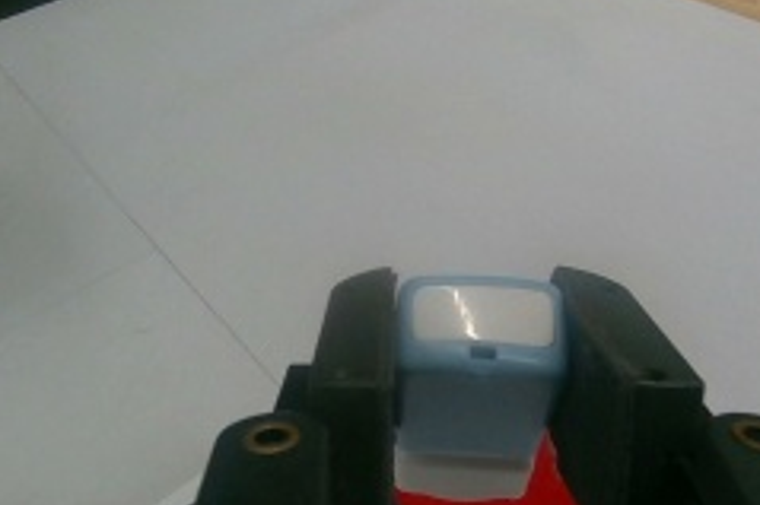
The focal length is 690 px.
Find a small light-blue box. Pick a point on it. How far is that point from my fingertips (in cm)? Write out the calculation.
Where the fingertips would meet: at (466, 328), depth ~ 11.2 cm
Small light-blue box: at (481, 325), depth ~ 9.1 cm
Ahead = object depth - fingertip depth = 9.1 - 11.2 = -2.1 cm
Right of the fingertips ~ 0.0 cm
Down from the fingertips ~ -0.2 cm
Total distance = sqrt(ahead**2 + right**2 + down**2) = sqrt((-2.1)**2 + 0.0**2 + (-0.2)**2) = 2.1 cm
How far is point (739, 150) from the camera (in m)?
0.277
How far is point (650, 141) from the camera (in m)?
0.285
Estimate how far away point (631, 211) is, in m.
0.258
